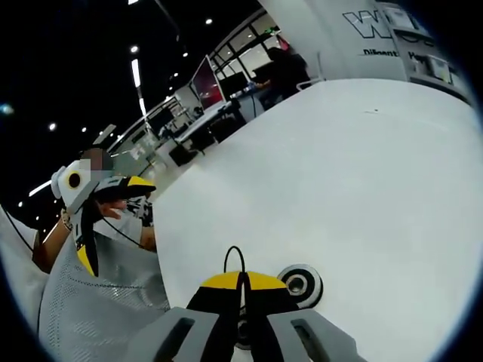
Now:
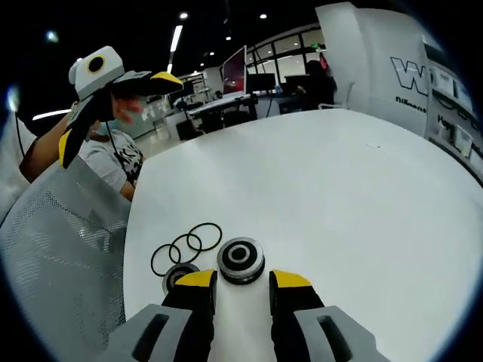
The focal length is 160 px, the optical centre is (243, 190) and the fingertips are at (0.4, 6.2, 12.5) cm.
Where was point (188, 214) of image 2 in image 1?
[215, 241]
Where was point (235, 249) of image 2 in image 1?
[291, 280]
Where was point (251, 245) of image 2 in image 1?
[305, 272]
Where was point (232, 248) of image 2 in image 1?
[288, 279]
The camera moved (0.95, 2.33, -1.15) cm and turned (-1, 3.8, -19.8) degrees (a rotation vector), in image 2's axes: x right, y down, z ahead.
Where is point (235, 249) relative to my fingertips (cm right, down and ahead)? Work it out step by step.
In image 1: (291, 280)
Lens distortion: too large to triangulate
Estimated depth ≈ 13.7 cm
Right of the camera ≈ -0.8 cm
Down from the camera ≈ 5.3 cm
Offset = (right, down, depth) - fingertips = (-0.8, 5.3, 13.7) - (0.4, 6.2, 12.5) = (-1.2, -0.9, 1.2) cm
Between the fingers? maybe
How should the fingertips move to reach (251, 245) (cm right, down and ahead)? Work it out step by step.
In image 1: (305, 272)
Lens distortion: too large to triangulate
Estimated depth ≈ 13.6 cm
Right of the camera ≈ 0.7 cm
Down from the camera ≈ 4.9 cm
Offset = (right, down, depth) - fingertips = (0.7, 4.9, 13.6) - (0.4, 6.2, 12.5) = (0.3, -1.3, 1.1) cm
Between the fingers? maybe
